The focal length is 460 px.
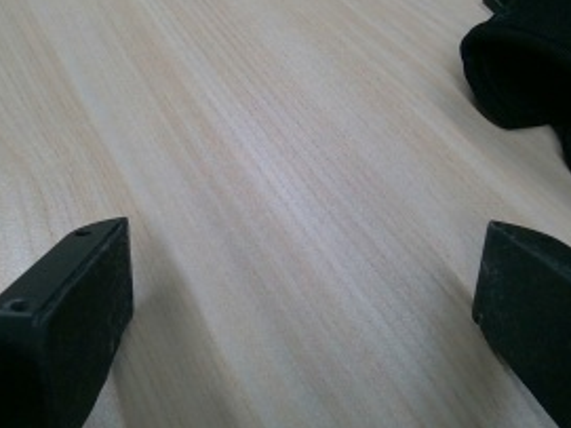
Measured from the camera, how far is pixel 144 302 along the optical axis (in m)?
0.104

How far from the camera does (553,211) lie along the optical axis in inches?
4.74

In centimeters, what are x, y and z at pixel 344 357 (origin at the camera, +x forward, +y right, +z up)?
(10.0, 1.3, -3.1)

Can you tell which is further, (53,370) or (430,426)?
(430,426)

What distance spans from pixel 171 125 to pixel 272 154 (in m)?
0.030

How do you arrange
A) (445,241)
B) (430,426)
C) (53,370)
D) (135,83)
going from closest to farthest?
(53,370), (430,426), (445,241), (135,83)

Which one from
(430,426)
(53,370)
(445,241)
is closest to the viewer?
(53,370)

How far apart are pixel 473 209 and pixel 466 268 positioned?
1.7cm

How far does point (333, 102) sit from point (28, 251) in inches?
3.61

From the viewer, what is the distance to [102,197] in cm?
11.7

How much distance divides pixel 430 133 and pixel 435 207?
2.4 centimetres

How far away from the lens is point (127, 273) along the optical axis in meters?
0.085

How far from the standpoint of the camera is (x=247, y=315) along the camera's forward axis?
0.340ft

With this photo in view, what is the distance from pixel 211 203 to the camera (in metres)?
0.117

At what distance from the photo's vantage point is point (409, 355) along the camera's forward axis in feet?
0.332

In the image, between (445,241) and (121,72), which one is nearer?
(445,241)

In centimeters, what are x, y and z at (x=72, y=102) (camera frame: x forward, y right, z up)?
(13.1, -6.3, 3.3)

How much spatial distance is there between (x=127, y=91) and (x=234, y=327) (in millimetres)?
79

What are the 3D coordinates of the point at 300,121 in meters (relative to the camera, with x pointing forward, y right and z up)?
(0.131, 0.004, 0.027)

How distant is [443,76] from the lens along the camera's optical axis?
142mm

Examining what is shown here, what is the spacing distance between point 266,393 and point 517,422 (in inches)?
2.02

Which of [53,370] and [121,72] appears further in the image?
[121,72]

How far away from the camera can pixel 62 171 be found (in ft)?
0.393
